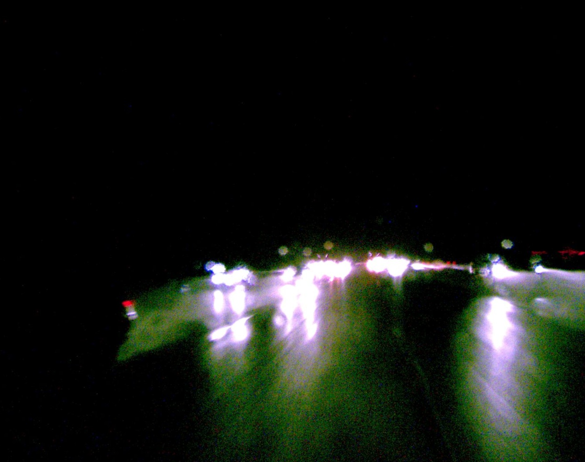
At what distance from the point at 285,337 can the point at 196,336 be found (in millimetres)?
2140

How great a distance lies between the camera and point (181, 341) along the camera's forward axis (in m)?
9.52

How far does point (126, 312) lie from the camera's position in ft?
25.3

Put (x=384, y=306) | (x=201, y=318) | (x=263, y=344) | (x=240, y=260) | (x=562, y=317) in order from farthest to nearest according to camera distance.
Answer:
1. (x=240, y=260)
2. (x=384, y=306)
3. (x=201, y=318)
4. (x=562, y=317)
5. (x=263, y=344)

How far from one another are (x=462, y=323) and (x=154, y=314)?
10.4 m

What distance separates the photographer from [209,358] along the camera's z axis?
7.80 metres

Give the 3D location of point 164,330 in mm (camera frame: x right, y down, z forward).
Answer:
(-3245, 2517, 11360)

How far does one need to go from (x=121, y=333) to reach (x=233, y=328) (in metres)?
4.18

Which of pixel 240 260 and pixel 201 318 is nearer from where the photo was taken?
pixel 201 318

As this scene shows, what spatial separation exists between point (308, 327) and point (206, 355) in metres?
3.24

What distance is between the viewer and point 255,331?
10.5m

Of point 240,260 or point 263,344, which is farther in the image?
point 240,260

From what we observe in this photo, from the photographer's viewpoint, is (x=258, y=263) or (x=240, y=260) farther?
(x=258, y=263)

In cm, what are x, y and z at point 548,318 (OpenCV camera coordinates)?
(640, 216, 994)

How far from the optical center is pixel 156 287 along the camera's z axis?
3306 centimetres

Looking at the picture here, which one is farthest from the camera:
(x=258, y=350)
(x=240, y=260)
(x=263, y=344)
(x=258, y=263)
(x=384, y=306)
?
(x=258, y=263)

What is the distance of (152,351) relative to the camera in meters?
8.54

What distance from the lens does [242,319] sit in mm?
12830

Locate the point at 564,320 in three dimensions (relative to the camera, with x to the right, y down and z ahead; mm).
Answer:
(6531, 2109, 9485)

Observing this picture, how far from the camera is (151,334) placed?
36.1 ft

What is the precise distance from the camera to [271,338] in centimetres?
947

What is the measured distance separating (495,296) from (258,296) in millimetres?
10713

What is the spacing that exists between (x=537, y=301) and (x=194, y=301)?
14.4 m
